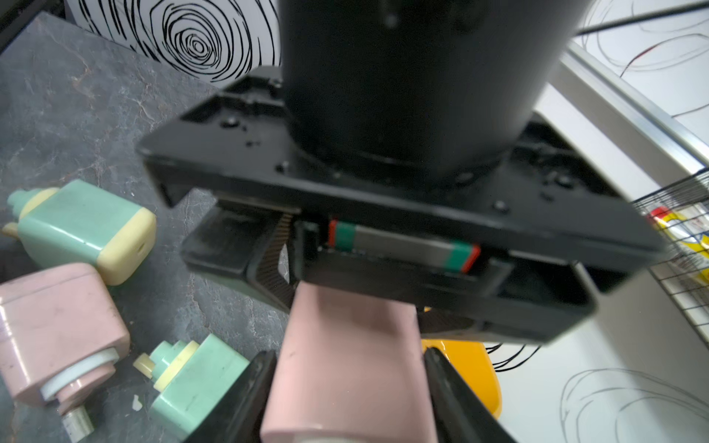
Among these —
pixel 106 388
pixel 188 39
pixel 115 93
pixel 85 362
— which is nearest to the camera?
pixel 85 362

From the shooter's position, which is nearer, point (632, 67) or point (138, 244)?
point (138, 244)

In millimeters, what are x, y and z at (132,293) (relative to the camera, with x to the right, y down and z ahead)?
(-214, 68, 246)

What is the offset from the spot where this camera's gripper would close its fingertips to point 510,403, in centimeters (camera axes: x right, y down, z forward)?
(30.6, 26.9, 36.8)

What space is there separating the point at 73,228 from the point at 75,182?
41 mm

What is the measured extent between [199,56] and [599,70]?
2.414ft

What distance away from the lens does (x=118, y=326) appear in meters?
0.172

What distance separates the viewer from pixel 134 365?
0.210 m

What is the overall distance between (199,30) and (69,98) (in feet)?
0.838

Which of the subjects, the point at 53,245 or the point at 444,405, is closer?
the point at 444,405

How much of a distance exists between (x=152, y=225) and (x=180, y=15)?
427mm

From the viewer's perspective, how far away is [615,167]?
41.1 centimetres

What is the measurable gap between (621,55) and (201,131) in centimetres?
66.6

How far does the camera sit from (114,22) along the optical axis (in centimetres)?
42.7

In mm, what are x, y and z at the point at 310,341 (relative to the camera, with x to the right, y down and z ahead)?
(-13, 40, 87)

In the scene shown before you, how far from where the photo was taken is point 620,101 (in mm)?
395

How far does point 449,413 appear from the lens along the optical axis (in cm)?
6.4

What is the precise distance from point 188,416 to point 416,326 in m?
0.174

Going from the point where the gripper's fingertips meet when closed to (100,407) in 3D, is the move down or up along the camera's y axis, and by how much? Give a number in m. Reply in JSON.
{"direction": "down", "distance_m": 0.089}

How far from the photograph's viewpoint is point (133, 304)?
0.242 meters

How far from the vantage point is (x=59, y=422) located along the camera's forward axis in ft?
0.601

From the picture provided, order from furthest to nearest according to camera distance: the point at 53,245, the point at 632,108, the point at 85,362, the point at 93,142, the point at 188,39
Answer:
the point at 188,39 > the point at 632,108 > the point at 93,142 > the point at 53,245 > the point at 85,362

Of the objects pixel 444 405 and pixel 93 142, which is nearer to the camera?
pixel 444 405

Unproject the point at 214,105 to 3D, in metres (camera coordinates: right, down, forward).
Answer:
(-0.035, -0.028, 0.065)

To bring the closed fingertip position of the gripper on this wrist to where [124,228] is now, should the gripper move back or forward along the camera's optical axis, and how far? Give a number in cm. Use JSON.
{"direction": "forward", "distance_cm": 10.5}

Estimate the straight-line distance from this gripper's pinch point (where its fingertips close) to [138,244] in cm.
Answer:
21.4

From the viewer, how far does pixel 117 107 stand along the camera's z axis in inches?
13.32
